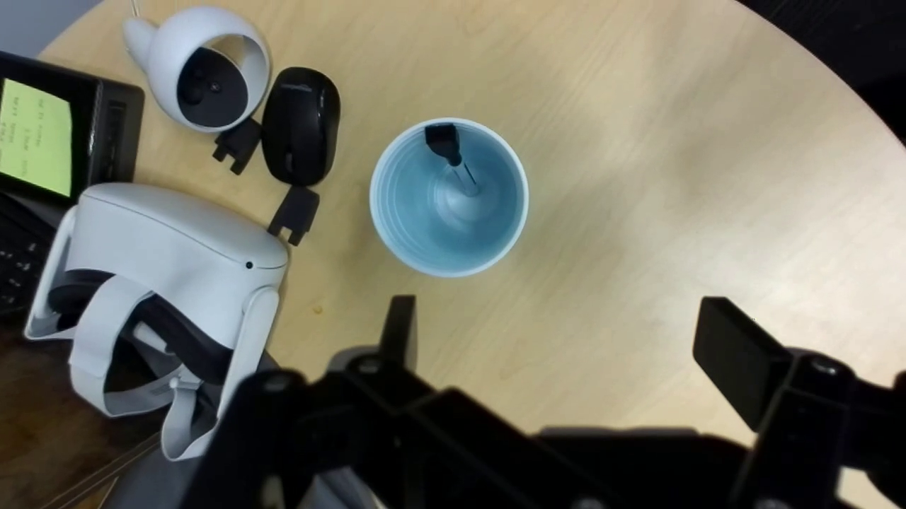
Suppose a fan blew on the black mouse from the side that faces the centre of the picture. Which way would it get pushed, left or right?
left

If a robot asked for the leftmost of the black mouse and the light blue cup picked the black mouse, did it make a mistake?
no

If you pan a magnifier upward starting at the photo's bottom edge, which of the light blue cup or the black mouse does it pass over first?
the light blue cup

